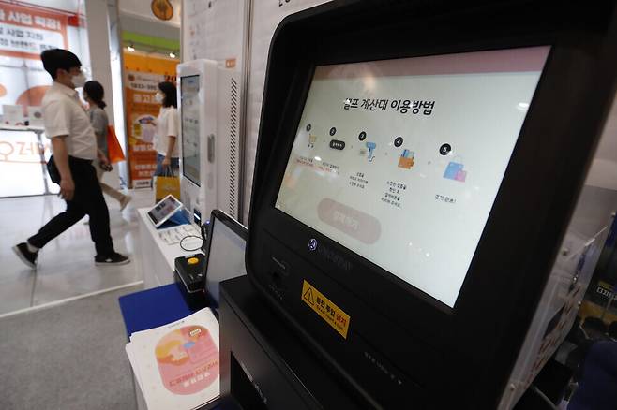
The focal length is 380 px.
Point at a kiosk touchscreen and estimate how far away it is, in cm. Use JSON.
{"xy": [198, 137], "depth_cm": 200.1}
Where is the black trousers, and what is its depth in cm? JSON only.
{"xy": [82, 209], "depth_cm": 303.8}
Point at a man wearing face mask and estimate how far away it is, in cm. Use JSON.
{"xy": [71, 163], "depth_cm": 283.5}
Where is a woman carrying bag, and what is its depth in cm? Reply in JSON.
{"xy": [101, 137], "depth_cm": 399.8}
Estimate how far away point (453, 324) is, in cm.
70.5
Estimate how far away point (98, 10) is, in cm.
478.3
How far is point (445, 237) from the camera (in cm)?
74.0
